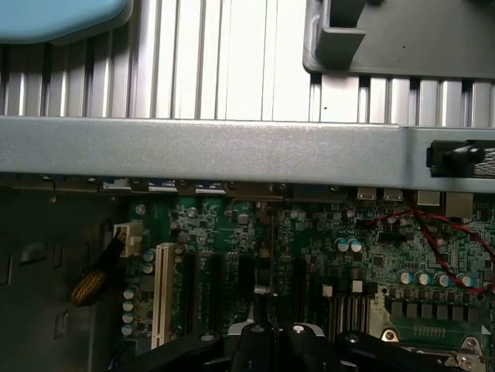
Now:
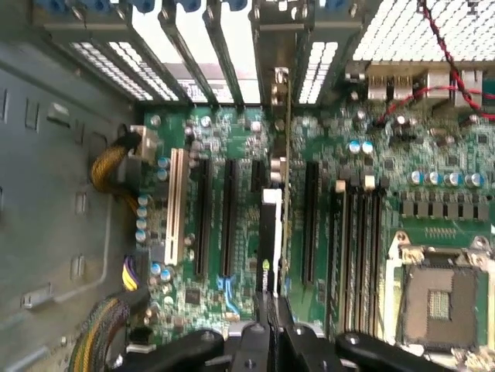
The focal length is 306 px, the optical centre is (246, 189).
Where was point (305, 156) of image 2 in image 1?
[293, 250]
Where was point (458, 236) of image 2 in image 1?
[447, 336]
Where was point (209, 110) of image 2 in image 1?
[195, 200]
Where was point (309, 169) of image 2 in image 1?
[297, 266]
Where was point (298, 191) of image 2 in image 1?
[286, 285]
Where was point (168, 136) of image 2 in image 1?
[154, 224]
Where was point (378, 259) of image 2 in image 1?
hidden
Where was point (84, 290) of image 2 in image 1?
out of view
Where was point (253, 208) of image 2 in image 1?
[240, 301]
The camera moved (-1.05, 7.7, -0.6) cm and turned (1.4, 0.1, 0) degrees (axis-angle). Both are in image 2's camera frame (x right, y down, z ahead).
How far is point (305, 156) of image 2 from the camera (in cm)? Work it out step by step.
In image 1: (293, 250)
Lens distortion: small
With the camera's turn undone = (293, 250) rotated by (-1.4, -0.1, 0) degrees = (293, 258)
Shift in y = 258 - 156 = 102 px
Pixels from centre = 258 - 189 = 69 px
Depth = (focal length · move down - pixels from centre · move ahead) / shift = (306 · 7.7 - 69 · (-0.6)) / 102 = (2356.2 - (-41.4)) / 102 = 2397.6 / 102 = 23.5 cm
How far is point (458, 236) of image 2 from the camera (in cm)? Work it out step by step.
In image 1: (447, 336)
Lens distortion: small
With the camera's turn undone = (447, 336) rotated by (-1.4, -0.1, 0) degrees = (449, 345)
Shift in y = 345 - 236 = 109 px
Pixels from centre = 345 - 189 = 156 px
Depth = (focal length · move down - pixels from centre · move ahead) / shift = (306 · 7.7 - 156 · (-0.6)) / 109 = (2356.2 - (-93.6)) / 109 = 2449.8 / 109 = 22.5 cm
